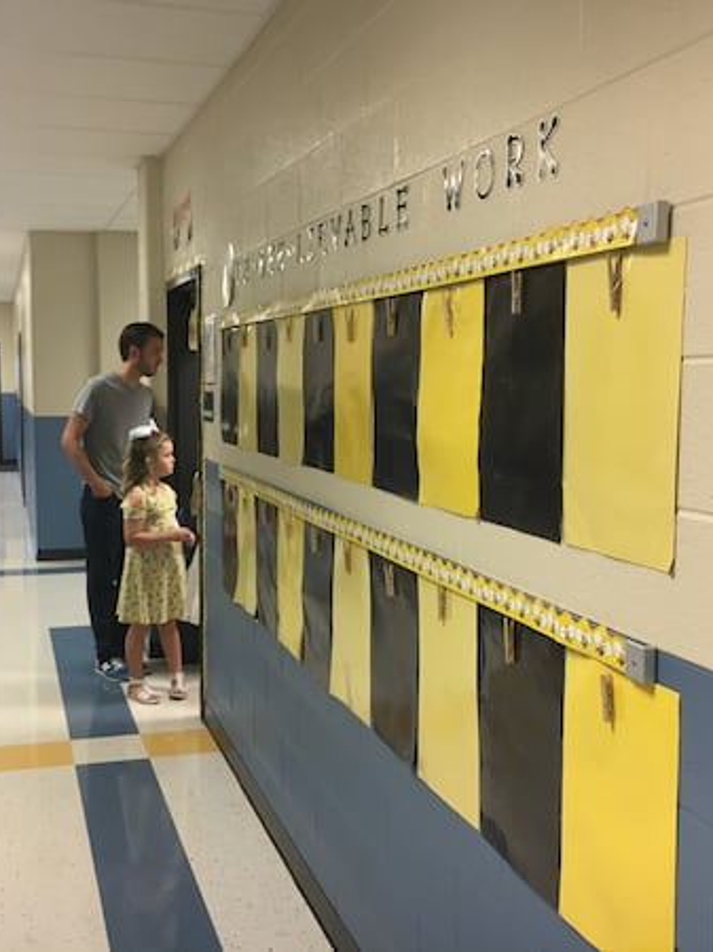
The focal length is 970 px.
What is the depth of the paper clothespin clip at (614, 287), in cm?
128.2
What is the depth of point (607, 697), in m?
1.320
